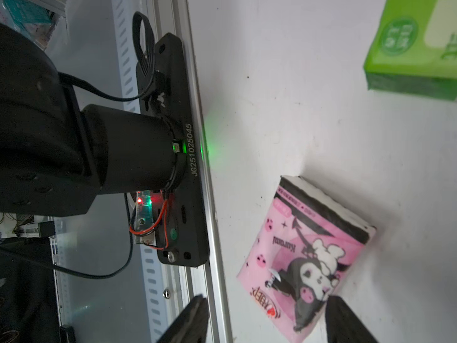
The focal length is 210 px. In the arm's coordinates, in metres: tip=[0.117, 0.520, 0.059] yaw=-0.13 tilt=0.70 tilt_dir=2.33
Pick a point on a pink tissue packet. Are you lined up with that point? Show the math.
Pink tissue packet: pixel (305, 257)
Spot straight below the gripper: (284, 287)
Offset right in the picture ≈ 0.011 m
Offset up in the picture ≈ 0.017 m
Picture right, in the arm's axes = (cos(yaw), sin(yaw)) = (cos(-0.13), sin(-0.13)) = (0.992, -0.130)
Picture up, in the arm's axes = (-sin(yaw), cos(yaw)) = (0.130, 0.992)
Move = offset right · picture right + offset up · picture up = 0.011 · (0.992, -0.130) + 0.017 · (0.130, 0.992) = (0.013, 0.015) m
Goal = tip + move = (0.117, 0.520) + (0.013, 0.015) = (0.130, 0.535) m
Distance to move = √(0.013² + 0.015²) = 0.01985 m
Lined up (within 0.02 m)? 0.01985 < 0.02, so yes
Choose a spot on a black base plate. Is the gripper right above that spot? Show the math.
Black base plate: pixel (187, 147)
Spot straight below the gripper: (284, 287)
Offset right in the picture ≈ -0.104 m
Offset up in the picture ≈ 0.079 m
Picture right, in the arm's axes = (cos(yaw), sin(yaw)) = (cos(-0.13), sin(-0.13)) = (0.992, -0.130)
Picture up, in the arm's axes = (-sin(yaw), cos(yaw)) = (0.130, 0.992)
Move = offset right · picture right + offset up · picture up = -0.104 · (0.992, -0.130) + 0.079 · (0.130, 0.992) = (-0.093, 0.092) m
Goal = tip + move = (0.117, 0.520) + (-0.093, 0.092) = (0.024, 0.612) m
Distance to move = √((-0.093)² + 0.092²) = 0.131 m
Lined up (within 0.02 m)? 0.131 ≥ 0.02, so no
